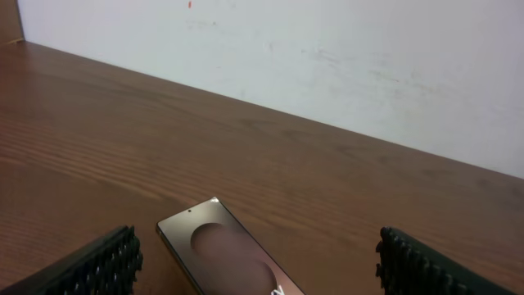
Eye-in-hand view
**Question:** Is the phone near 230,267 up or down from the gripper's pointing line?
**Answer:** down

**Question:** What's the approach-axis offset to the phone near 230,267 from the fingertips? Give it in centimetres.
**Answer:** 10.5

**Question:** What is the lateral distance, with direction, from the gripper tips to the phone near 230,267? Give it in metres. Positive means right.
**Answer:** -0.032

